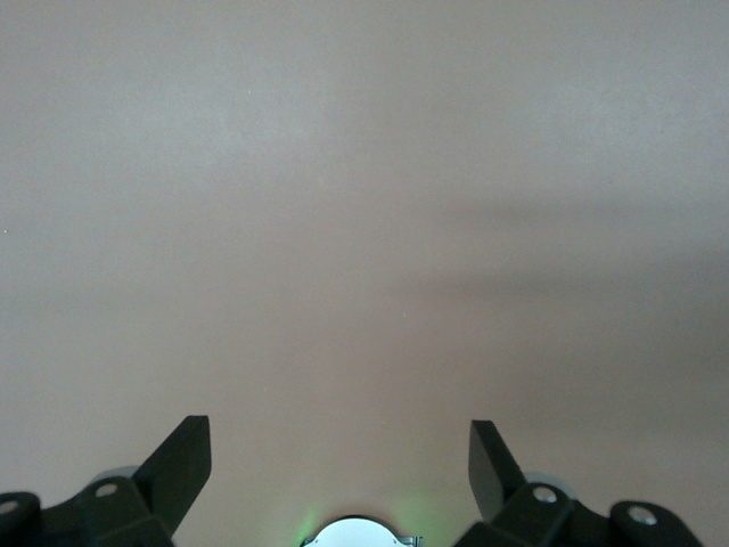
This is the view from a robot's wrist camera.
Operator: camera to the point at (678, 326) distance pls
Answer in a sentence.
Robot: The distance from the camera to the point at (678, 326) is 60.1 centimeters.
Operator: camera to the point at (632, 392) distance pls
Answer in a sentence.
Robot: The distance from the camera to the point at (632, 392) is 62.5 centimeters.
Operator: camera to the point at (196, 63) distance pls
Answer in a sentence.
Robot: The distance from the camera to the point at (196, 63) is 53.2 centimeters.
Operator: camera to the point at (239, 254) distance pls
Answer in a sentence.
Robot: The distance from the camera to the point at (239, 254) is 58.8 centimeters.
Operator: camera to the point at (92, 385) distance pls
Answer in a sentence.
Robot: The distance from the camera to the point at (92, 385) is 63.9 centimeters.
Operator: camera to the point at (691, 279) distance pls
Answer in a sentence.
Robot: The distance from the camera to the point at (691, 279) is 58.5 centimeters.
